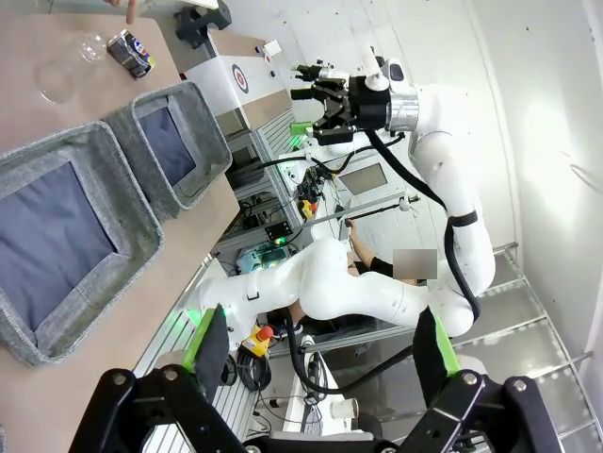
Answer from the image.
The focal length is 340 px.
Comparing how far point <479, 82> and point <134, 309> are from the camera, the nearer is point <134, 309>.
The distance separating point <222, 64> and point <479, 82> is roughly 2.65 m.
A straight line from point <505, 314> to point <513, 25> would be 2.54 m long.
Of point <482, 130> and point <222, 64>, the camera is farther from point <482, 130>.
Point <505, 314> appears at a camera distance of 2.76 m.
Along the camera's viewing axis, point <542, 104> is 2.14 m out.
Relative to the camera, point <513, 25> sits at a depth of 2.02 m.
